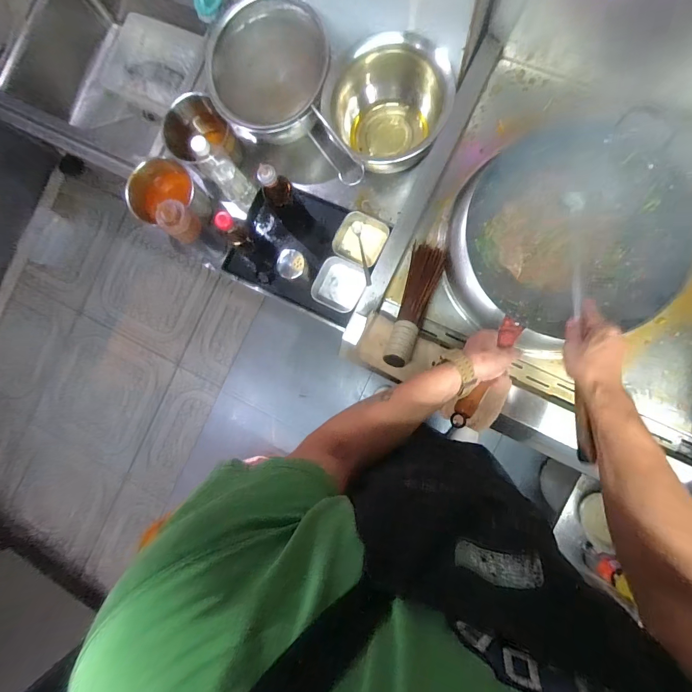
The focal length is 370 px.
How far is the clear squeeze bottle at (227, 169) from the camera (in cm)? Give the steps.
Edge pixels: (190, 138), (251, 204)
True size across the line of sight ≈ 19.8 cm
Size in pixels = √((251 − 190)² + (204 − 138)²) = 90 px
Distance = focal length × true size / size in pixels = 370 × 19.8 / 90 = 81.4 cm
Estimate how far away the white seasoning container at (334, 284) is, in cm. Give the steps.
Edge pixels: (351, 261), (327, 308)
True size across the line of sight ≈ 12.3 cm
Size in pixels = √((351 − 327)² + (308 − 261)²) = 53 px
Distance = focal length × true size / size in pixels = 370 × 12.3 / 53 = 85.9 cm
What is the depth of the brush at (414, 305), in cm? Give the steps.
Edge pixels: (431, 245), (396, 368)
True size across the line of sight ≈ 26.4 cm
Size in pixels = √((431 − 396)² + (368 − 245)²) = 128 px
Distance = focal length × true size / size in pixels = 370 × 26.4 / 128 = 76.3 cm
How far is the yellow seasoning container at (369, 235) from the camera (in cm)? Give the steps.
Edge pixels: (338, 228), (382, 248)
True size across the line of sight ≈ 11.4 cm
Size in pixels = √((382 − 338)² + (248 − 228)²) = 48 px
Distance = focal length × true size / size in pixels = 370 × 11.4 / 48 = 87.9 cm
